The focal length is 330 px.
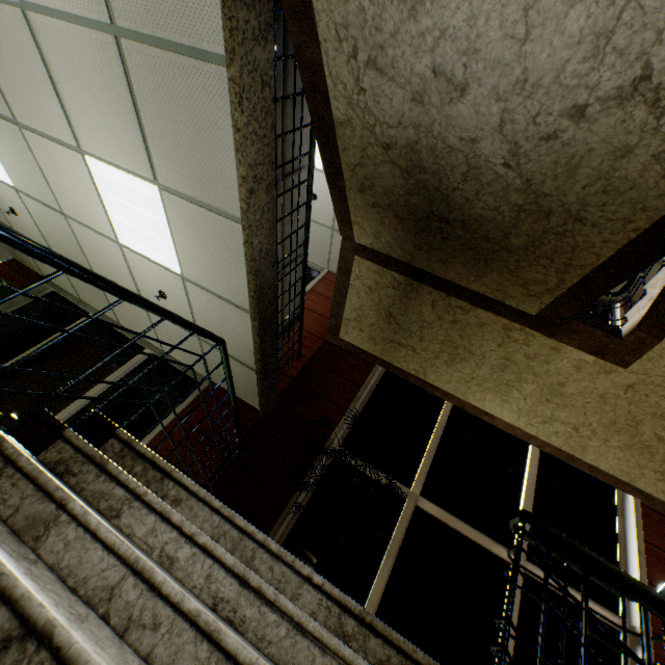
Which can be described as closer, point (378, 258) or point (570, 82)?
point (570, 82)

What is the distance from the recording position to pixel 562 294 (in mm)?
3088

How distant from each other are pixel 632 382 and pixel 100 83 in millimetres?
5696

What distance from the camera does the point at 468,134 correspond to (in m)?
2.11

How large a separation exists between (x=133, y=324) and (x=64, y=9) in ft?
12.9

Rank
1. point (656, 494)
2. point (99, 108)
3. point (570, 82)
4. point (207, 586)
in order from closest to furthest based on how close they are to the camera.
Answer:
point (207, 586)
point (570, 82)
point (99, 108)
point (656, 494)

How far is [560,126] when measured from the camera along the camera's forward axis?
5.88 feet

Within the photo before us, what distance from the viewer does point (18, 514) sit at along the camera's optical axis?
1.21 meters

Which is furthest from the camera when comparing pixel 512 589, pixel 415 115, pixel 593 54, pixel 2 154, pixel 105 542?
pixel 2 154

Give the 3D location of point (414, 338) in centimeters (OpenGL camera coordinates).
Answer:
(119, -8, -485)

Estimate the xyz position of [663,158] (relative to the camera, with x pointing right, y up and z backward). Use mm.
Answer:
(1674, 880, -1682)

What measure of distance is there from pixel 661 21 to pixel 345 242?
3342 mm

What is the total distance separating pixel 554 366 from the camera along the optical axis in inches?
157

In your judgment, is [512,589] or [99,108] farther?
[99,108]

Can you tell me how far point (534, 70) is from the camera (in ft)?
5.32

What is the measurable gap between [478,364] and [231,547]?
386 centimetres

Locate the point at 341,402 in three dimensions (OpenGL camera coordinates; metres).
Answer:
(0.13, -1.07, -5.08)

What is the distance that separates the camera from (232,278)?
3172 millimetres

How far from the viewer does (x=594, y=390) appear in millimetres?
3916

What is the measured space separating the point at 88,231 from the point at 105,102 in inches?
79.1

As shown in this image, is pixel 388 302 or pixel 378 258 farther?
pixel 388 302

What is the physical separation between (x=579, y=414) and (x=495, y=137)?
3.78 meters

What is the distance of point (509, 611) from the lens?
1.74m
